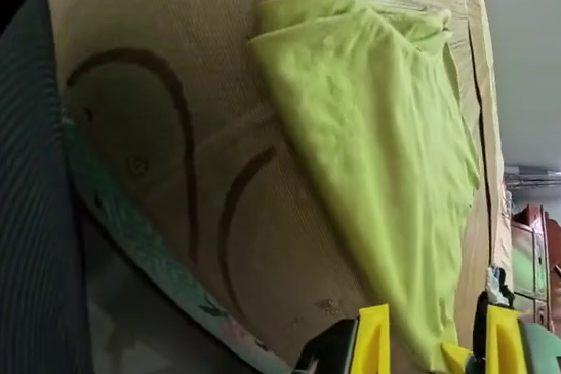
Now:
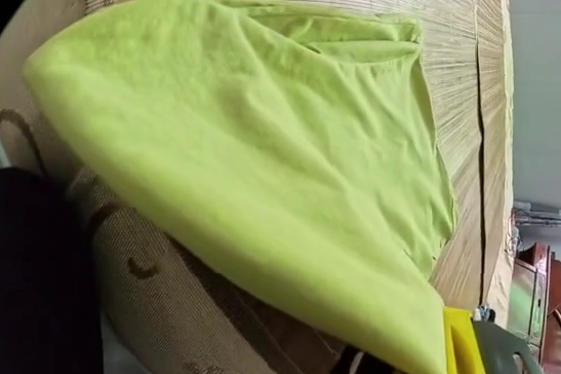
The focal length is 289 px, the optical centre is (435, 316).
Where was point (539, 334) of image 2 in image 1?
[544, 290]
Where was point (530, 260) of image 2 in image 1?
[526, 221]
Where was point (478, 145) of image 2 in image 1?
[478, 115]
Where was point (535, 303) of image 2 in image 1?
[537, 261]
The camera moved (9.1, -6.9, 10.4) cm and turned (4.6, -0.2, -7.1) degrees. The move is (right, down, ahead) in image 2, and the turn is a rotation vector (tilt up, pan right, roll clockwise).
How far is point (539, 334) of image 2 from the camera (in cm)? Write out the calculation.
Same point in image 1: (544, 290)
Lens distortion: small
Without the rotation = (544, 290) rotated by (-4.6, 0.2, 7.1) degrees = (546, 327)
Parallax in x = 546 - 539 = 7 px, too small to triangulate
Depth: about 202.3 cm
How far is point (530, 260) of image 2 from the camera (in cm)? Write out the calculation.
Same point in image 1: (526, 221)
Lens distortion: small
Without the rotation = (526, 221) rotated by (-4.6, 0.2, 7.1) degrees = (535, 258)
Parallax in x = 535 - 530 = 5 px, too small to triangulate
Depth: about 255.6 cm
